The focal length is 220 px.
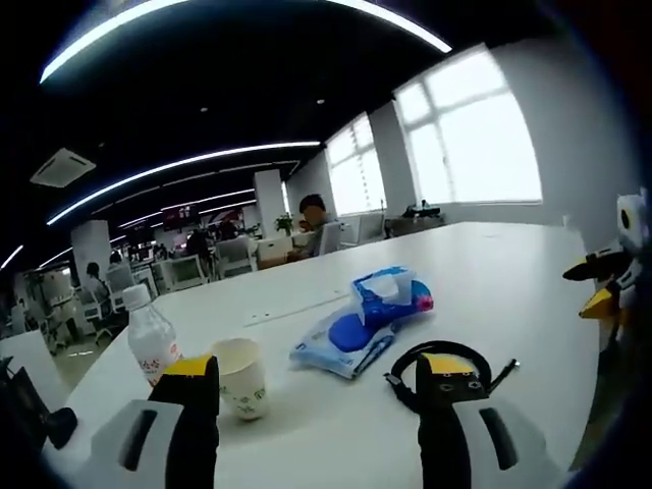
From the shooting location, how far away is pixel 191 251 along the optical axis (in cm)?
241.8

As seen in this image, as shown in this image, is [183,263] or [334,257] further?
[183,263]

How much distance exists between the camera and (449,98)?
1.73 metres

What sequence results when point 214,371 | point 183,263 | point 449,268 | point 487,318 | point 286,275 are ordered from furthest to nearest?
point 183,263 > point 286,275 > point 449,268 > point 487,318 > point 214,371

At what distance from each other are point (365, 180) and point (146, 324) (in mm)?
3994

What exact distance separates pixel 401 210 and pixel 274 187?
335.5 cm

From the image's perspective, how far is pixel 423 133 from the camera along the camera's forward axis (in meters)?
2.33

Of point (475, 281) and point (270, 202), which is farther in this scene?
point (270, 202)

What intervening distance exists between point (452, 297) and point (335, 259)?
2.233ft

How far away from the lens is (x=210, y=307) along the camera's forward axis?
605 mm

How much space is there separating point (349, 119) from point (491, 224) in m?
3.55

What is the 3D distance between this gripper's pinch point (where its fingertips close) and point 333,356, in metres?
0.18

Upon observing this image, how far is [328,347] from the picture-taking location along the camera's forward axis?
30.4 cm

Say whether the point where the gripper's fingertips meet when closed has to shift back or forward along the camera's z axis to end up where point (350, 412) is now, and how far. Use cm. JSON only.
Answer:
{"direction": "forward", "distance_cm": 6.7}

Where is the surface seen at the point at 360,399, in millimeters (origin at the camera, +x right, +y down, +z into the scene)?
(41, 168, 208)

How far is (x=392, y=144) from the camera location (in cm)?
283.9

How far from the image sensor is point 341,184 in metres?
4.48

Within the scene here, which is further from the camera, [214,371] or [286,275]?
[286,275]

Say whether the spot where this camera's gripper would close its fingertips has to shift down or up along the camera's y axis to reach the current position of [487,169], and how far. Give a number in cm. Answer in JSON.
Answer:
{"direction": "up", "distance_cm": 97.4}

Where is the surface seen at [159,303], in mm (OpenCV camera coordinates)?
(-708, 201, 702)

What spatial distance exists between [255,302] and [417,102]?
3136 mm

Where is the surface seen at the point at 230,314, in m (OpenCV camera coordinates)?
(-0.255, 0.158, 0.529)

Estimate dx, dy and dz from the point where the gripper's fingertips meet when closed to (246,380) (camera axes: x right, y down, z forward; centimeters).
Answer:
(-7.6, 7.3, 5.3)

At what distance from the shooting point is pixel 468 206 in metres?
2.01

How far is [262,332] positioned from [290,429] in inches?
10.15

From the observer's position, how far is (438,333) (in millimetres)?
300

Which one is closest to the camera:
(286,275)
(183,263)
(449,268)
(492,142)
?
(449,268)
